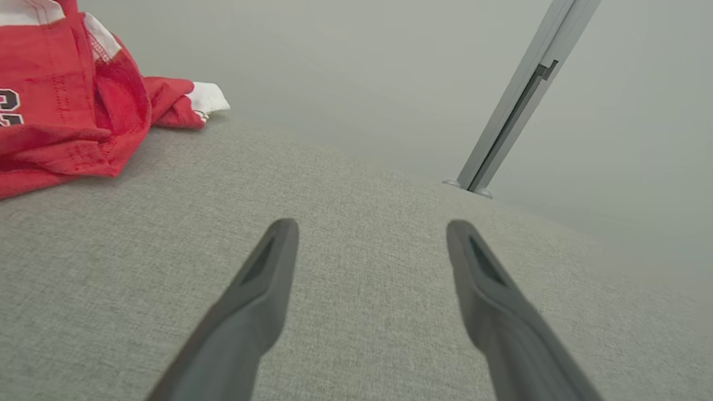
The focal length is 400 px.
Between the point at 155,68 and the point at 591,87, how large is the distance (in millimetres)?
762

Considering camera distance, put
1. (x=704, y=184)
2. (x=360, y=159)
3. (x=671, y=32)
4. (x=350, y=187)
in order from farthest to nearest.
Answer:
(x=704, y=184) → (x=671, y=32) → (x=360, y=159) → (x=350, y=187)

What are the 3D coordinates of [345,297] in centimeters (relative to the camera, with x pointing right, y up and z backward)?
(-0.7, -6.1, -24.7)

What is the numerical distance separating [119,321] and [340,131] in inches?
22.70

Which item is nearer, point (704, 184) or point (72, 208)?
point (72, 208)

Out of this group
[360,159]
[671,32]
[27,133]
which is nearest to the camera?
[27,133]

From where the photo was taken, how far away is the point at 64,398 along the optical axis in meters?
0.164

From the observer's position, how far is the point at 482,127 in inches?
27.43

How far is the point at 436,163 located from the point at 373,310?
0.538 meters

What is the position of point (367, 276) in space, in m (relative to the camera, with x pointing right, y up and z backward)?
(0.008, -0.052, -0.268)

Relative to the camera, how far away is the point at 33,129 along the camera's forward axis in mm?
238

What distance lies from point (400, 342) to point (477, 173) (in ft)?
1.936

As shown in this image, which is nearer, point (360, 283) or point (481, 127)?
point (360, 283)

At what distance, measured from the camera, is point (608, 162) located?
27.71 inches

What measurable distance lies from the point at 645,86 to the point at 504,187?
29.3 centimetres

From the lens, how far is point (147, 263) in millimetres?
228

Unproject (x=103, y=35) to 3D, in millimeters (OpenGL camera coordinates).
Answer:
(-195, 127, -310)

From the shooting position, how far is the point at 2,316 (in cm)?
18.2

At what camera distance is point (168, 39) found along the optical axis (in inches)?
27.02

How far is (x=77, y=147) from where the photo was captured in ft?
0.836

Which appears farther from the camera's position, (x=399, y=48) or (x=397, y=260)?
(x=399, y=48)

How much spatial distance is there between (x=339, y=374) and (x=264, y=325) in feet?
0.463

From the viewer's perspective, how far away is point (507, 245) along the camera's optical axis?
36.0cm
